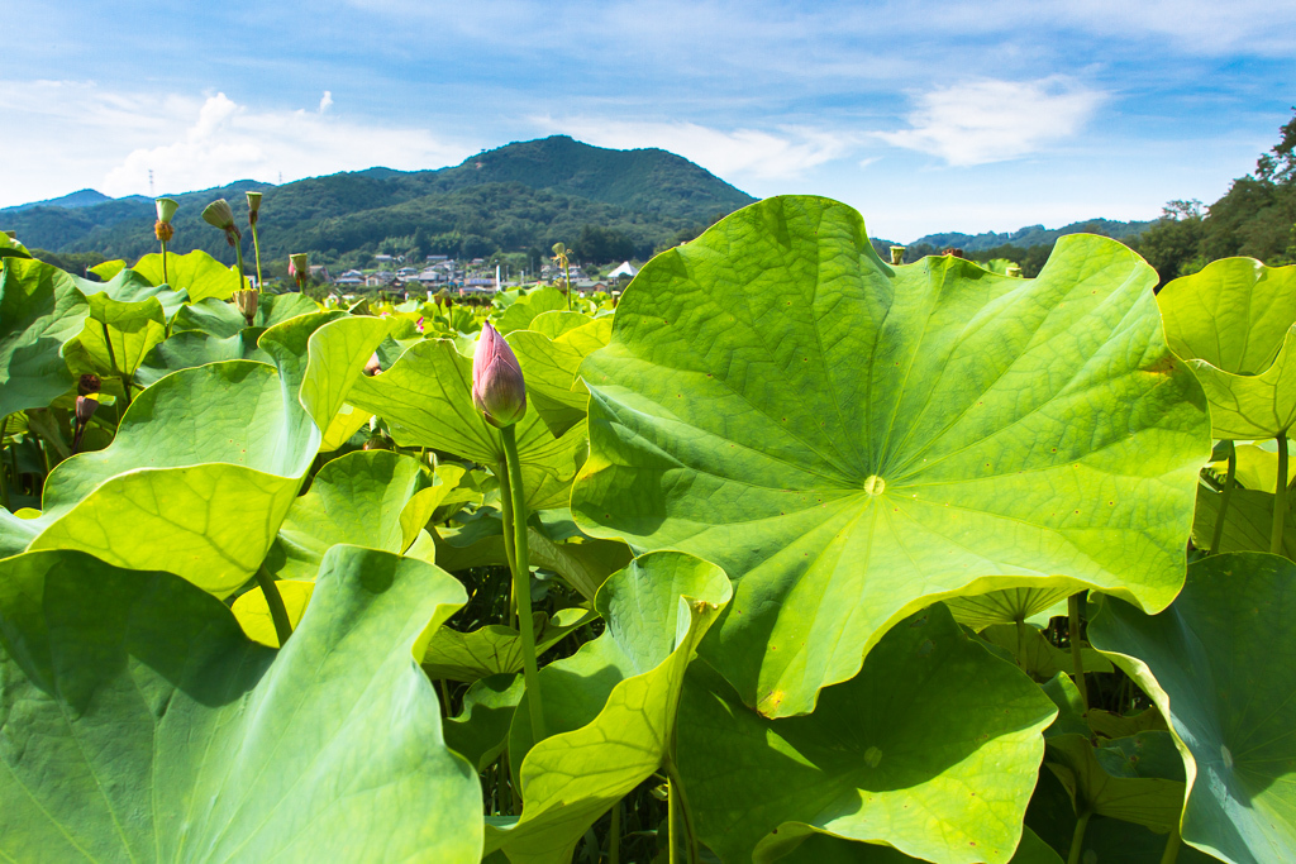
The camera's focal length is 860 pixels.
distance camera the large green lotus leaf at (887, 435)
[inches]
27.9
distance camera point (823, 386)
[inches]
28.6
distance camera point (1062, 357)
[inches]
26.2
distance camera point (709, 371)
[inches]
28.5
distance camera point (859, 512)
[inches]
26.4
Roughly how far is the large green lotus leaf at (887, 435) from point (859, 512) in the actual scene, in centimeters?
7.9
